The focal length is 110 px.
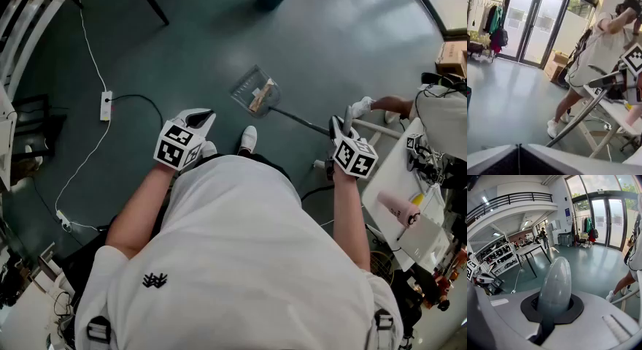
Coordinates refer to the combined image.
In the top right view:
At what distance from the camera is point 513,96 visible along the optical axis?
1.708m

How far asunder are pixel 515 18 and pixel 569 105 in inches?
108.03

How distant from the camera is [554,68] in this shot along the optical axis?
2.937 meters

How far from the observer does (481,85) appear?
1549mm

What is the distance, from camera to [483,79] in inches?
67.66

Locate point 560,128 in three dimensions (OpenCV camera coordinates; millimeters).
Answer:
(93, 549, 1553)

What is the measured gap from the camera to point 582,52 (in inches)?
46.64

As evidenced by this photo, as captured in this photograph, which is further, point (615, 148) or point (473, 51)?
point (473, 51)

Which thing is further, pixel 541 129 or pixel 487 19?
pixel 487 19

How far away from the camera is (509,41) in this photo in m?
2.933

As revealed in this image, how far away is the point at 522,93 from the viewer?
6.214 feet

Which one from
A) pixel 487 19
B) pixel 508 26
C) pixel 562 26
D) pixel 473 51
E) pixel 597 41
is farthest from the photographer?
pixel 562 26

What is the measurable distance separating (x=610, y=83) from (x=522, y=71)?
2647 millimetres

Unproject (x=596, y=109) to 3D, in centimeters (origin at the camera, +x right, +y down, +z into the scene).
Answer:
(94.9, 48.6, 262.3)

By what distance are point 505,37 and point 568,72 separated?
208.4cm

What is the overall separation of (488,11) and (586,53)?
7.712ft

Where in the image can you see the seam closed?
[518,165]

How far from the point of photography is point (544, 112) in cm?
171.2
